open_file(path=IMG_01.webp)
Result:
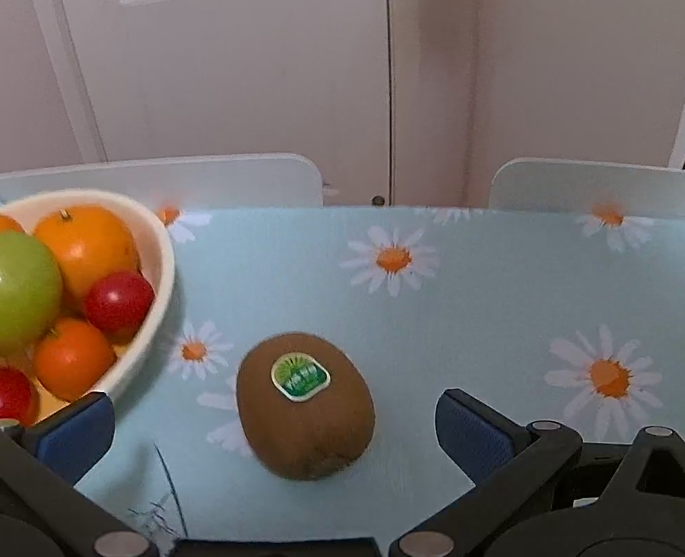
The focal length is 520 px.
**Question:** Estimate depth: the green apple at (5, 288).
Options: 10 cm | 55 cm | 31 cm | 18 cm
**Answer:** 18 cm

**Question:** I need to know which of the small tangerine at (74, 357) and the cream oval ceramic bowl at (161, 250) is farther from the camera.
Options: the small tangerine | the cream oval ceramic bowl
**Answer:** the cream oval ceramic bowl

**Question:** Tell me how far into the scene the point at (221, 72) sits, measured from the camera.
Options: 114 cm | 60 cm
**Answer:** 114 cm

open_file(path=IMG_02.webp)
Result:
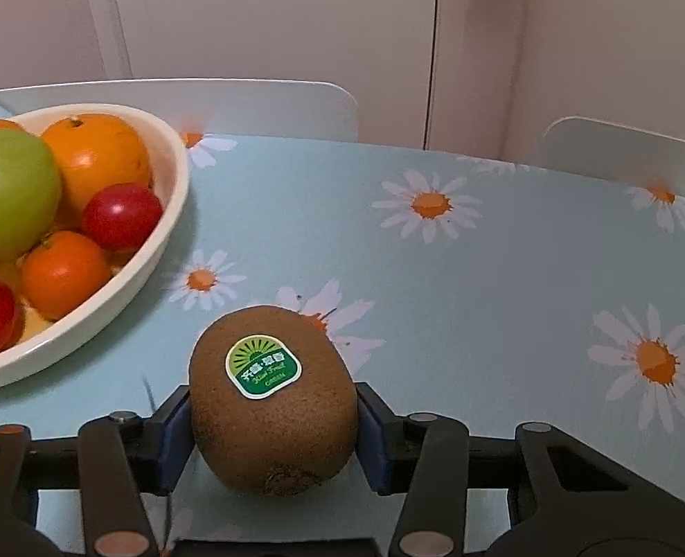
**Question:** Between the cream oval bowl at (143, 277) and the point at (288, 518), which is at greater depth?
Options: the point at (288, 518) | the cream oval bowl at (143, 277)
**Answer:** the cream oval bowl at (143, 277)

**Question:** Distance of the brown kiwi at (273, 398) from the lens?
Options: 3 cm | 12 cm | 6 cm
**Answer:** 12 cm

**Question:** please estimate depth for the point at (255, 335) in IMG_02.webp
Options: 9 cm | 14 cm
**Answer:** 14 cm

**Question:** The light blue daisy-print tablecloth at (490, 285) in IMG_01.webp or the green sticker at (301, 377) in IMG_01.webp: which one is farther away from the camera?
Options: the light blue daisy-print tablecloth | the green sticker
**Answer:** the light blue daisy-print tablecloth

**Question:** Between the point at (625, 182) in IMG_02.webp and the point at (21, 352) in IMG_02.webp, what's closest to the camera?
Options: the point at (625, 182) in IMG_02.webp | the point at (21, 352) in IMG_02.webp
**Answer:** the point at (21, 352) in IMG_02.webp

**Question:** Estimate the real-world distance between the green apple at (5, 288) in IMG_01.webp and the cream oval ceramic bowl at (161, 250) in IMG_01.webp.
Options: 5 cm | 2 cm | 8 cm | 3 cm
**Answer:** 8 cm

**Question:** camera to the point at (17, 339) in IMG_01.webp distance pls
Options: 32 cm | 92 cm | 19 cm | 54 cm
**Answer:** 19 cm

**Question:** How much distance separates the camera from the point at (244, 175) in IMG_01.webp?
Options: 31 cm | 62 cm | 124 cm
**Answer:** 31 cm

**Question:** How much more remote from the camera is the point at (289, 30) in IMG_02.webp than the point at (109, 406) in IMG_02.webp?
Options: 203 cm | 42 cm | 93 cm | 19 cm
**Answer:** 93 cm

